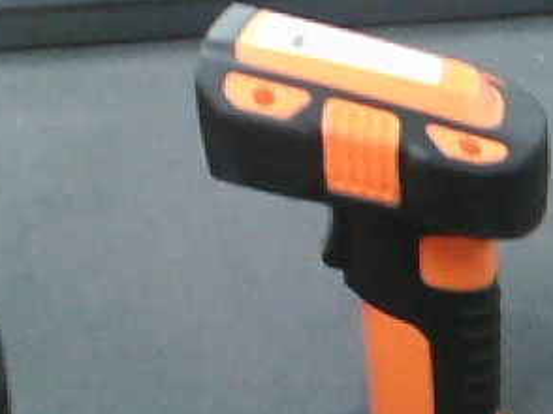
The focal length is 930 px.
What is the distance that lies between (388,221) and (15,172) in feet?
1.356

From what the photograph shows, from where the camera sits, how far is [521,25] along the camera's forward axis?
0.760 metres

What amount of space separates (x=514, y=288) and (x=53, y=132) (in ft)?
1.224

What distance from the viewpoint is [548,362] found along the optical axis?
0.409 meters

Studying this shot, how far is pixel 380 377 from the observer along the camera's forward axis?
0.322 metres

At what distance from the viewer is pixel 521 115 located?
271mm

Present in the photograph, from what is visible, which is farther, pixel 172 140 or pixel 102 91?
pixel 102 91

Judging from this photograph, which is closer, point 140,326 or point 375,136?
point 375,136

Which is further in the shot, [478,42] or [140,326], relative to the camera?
[478,42]

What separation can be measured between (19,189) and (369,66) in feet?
1.299

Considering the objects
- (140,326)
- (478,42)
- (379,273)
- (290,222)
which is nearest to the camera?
(379,273)

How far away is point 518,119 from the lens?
269 millimetres

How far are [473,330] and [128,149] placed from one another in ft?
1.276

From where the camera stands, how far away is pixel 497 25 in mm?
766

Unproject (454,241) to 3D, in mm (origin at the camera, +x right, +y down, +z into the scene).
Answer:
(54, 11, 285)

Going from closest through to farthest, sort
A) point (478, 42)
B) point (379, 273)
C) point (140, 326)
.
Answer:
point (379, 273) → point (140, 326) → point (478, 42)

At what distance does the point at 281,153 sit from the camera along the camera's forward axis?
10.17 inches

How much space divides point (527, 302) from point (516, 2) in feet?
1.310

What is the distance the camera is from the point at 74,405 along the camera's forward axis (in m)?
0.424

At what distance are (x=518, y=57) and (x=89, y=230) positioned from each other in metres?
0.350

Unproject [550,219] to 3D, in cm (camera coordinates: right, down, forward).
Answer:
(14.8, 0.7, 50.6)

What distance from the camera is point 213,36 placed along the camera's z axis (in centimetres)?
27.1

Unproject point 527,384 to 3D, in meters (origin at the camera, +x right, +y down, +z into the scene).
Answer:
(0.105, 0.074, 0.398)
